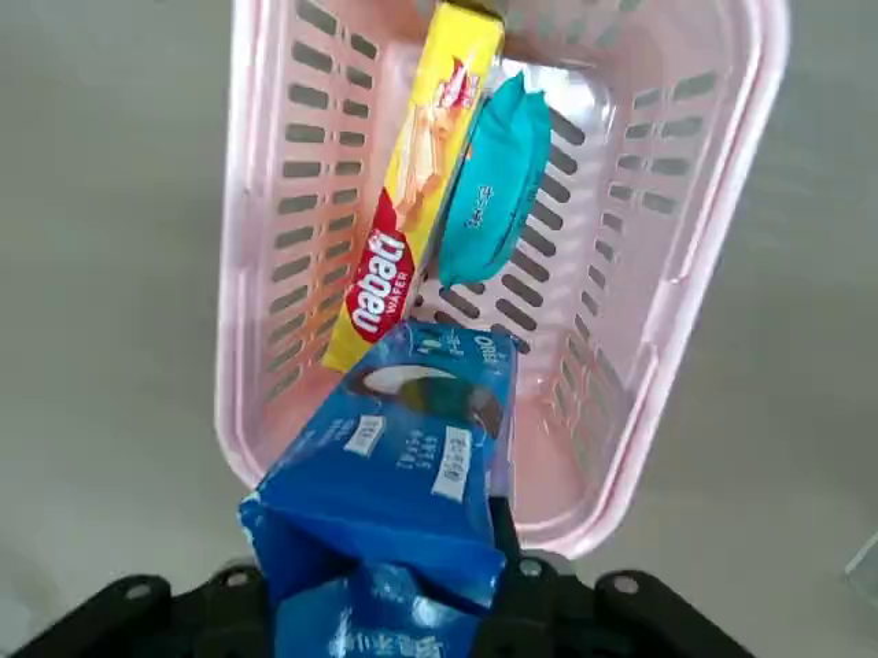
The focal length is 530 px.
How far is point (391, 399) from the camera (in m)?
0.168
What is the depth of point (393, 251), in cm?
27.5
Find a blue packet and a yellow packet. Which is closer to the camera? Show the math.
Blue packet: at (382, 479), depth ≈ 12.8 cm
Yellow packet: at (464, 40), depth ≈ 24.1 cm
Compare the depths: 12.8 < 24.1
Answer: blue packet
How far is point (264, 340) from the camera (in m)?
0.260
